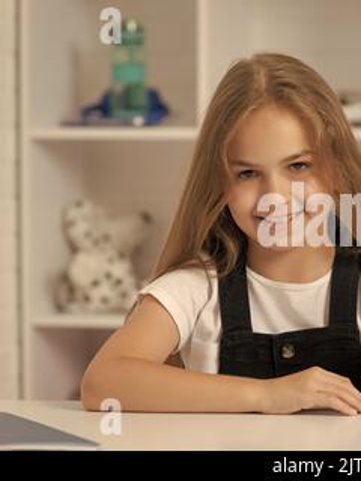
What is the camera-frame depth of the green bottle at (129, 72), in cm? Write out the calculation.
Edges: (130, 19), (130, 123)
Real size parallel to the image plane ≈ 20.6 cm
Apparent size = 123 − 19 = 104 px
Focal length ≈ 1820 px
Distance from the camera = focal length × real size ÷ apparent size = 1820 × 20.6 ÷ 104 = 360.5 cm
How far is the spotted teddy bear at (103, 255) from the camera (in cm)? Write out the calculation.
Edges: (83, 198), (83, 313)
Real size parallel to the image plane ≈ 23.0 cm
Apparent size = 313 − 198 = 115 px
Distance from the camera = focal length × real size ÷ apparent size = 1820 × 23.0 ÷ 115 = 364.0 cm
